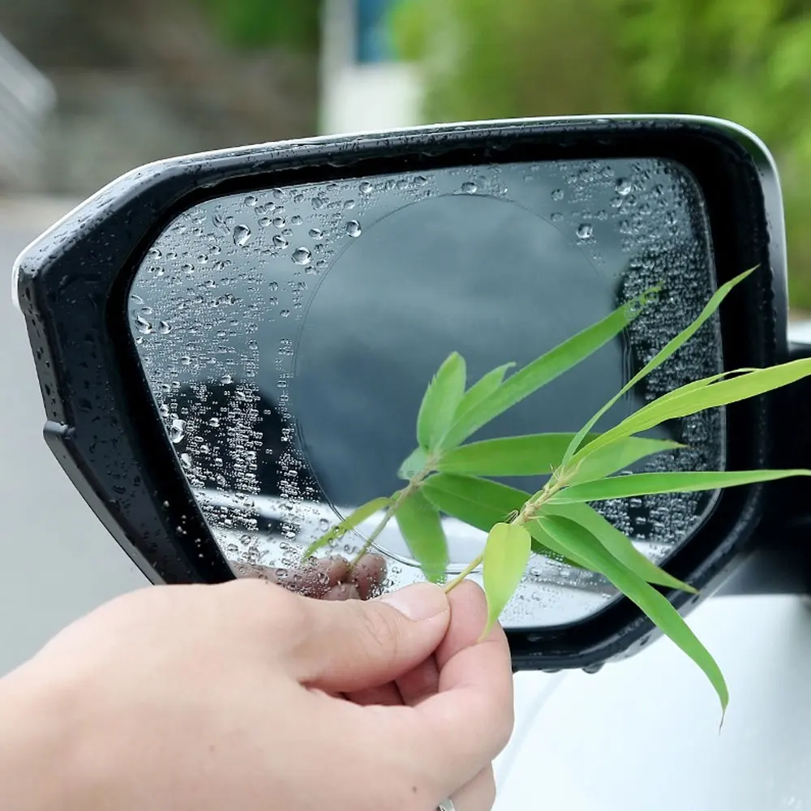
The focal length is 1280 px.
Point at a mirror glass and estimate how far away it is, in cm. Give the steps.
Location: (384, 312)
Edge pixels: (149, 377), (709, 296)
Apparent span = √((709 − 149)² + (377 − 296)²) = 566 px
Real span ≈ 18.3 cm
Distance from the camera = focal length × real span ÷ apparent span = 1280 × 18.3 ÷ 566 = 41.4 cm
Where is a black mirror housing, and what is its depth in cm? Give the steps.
Location: (164, 190)
Edge pixels: (33, 349), (783, 315)
Apparent span = √((783 − 33)² + (349 − 315)²) = 751 px
Real span ≈ 21.2 cm
Distance from the camera = focal length × real span ÷ apparent span = 1280 × 21.2 ÷ 751 = 36.1 cm
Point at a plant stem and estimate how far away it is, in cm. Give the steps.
Location: (518, 520)
Edge pixels: (445, 592), (556, 483)
Apparent span = √((556 − 445)² + (592 − 483)²) = 156 px
Real span ≈ 4.1 cm
Distance from the camera = focal length × real span ÷ apparent span = 1280 × 4.1 ÷ 156 = 33.6 cm
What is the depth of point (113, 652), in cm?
28.0
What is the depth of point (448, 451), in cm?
39.8
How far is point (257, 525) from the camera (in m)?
0.39
